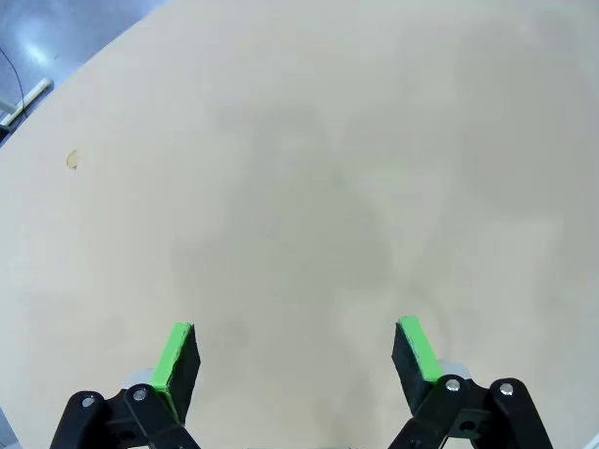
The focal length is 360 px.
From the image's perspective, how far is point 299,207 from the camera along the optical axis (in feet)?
0.856

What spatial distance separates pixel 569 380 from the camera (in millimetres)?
217

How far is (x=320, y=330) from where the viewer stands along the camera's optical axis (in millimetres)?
247

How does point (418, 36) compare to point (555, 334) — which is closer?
point (555, 334)

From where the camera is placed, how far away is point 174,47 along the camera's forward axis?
0.966ft

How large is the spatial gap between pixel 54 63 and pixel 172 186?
1859 millimetres

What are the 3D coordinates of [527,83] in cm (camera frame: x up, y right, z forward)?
(12.7, 20.5, 25.6)

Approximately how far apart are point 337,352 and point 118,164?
24.0 centimetres

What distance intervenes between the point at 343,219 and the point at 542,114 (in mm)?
204

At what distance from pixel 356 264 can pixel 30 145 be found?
355 mm

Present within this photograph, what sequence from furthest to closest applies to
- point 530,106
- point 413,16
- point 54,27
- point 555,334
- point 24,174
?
1. point 54,27
2. point 24,174
3. point 413,16
4. point 530,106
5. point 555,334

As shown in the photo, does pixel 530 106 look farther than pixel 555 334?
Yes

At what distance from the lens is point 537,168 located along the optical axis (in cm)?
24.5

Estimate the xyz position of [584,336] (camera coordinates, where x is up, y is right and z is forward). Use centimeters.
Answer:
(-9.4, 24.2, 22.1)

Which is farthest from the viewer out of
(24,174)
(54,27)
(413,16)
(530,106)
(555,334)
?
(54,27)

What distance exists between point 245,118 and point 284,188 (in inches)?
2.67

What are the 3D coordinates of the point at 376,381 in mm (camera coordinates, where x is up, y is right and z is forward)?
(-114, 57, 238)

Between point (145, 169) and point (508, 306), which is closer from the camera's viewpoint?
point (508, 306)

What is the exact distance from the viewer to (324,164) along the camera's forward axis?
263 mm

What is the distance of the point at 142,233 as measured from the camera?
27.2cm

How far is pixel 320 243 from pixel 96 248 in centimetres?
19.3

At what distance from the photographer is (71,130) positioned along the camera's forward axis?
296 mm

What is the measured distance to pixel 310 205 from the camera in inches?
10.25
